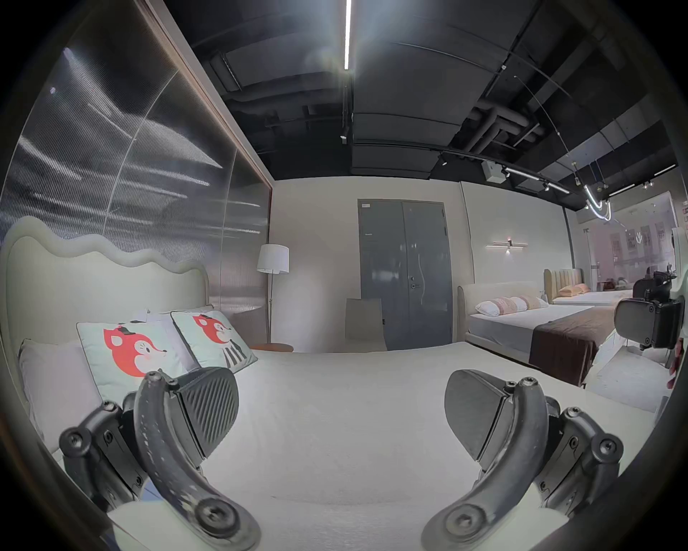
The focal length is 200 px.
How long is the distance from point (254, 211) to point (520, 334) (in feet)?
11.375

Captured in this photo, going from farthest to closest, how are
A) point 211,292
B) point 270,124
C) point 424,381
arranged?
point 270,124, point 211,292, point 424,381

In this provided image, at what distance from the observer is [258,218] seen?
2.615m

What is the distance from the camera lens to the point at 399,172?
2957 mm

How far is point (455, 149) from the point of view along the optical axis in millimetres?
2215

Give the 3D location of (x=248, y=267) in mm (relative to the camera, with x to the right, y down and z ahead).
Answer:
(-1165, -93, 2296)

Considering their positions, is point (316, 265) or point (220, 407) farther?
point (316, 265)

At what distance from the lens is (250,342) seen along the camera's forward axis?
2.179 meters

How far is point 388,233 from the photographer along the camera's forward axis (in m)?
2.993

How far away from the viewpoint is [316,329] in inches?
110.23

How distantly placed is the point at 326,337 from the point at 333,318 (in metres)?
0.299

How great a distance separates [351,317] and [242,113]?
11.316 feet

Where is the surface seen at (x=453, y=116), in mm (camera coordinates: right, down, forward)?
(1218, -1784, 1616)

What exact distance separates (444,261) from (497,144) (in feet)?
9.640

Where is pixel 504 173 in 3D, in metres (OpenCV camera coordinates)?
(2.444, -1.559, 2.221)

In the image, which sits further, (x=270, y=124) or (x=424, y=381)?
(x=270, y=124)

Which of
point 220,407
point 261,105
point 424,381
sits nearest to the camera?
point 220,407

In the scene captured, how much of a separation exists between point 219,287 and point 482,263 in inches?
145.82

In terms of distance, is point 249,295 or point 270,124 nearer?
point 249,295

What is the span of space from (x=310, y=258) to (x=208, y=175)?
179.1 cm

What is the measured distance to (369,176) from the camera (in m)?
3.062

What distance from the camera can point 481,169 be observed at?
3.145 m

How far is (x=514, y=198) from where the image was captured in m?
3.053
